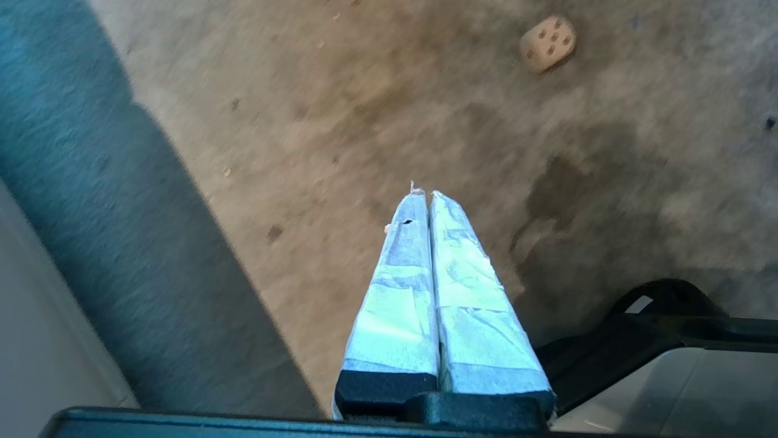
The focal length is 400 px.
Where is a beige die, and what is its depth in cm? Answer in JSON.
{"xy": [547, 44], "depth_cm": 48.3}
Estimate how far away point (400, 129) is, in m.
0.554
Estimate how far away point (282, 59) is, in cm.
54.5
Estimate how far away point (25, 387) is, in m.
0.363
